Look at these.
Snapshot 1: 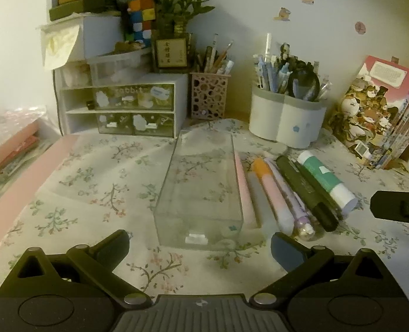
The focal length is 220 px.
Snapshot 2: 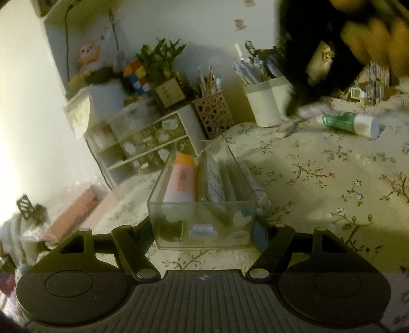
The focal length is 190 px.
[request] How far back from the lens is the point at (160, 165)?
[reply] ~38.1cm
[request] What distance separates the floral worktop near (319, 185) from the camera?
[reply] ~15.9cm
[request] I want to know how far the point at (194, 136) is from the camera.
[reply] ~37.2cm
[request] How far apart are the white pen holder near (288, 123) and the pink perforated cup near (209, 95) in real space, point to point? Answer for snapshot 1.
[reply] ~16.0cm
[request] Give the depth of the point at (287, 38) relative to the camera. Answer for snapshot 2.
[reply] ~12.0cm
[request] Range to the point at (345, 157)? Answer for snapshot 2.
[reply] ~17.1cm
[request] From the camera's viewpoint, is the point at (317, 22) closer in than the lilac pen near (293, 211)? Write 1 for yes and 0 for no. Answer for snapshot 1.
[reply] 0
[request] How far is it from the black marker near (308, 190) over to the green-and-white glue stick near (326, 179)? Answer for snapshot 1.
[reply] ~5.0cm
